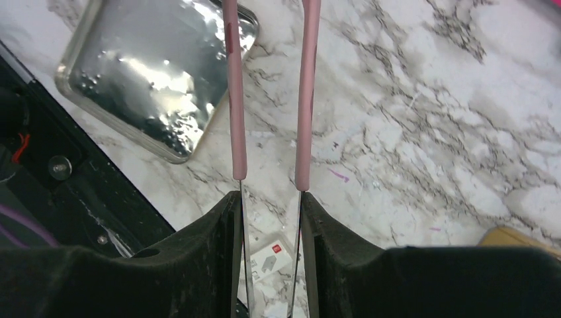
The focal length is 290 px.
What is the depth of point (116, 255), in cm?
35.2
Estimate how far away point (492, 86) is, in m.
0.291
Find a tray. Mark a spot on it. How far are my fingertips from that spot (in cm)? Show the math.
Where the fingertips would meet: at (272, 197), depth: about 14.9 cm
Tray: at (141, 74), depth: about 32.3 cm
Forward = object depth - fingertip depth = 32.3 - 14.9 = 17.4 cm
Right of the fingertips: about -15.5 cm
Down from the fingertips: about -11.6 cm
Total distance = sqrt(forward^2 + right^2 + down^2) = sqrt(17.4^2 + (-15.5)^2 + (-11.6)^2) = 26.0 cm
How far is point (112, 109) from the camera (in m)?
0.332
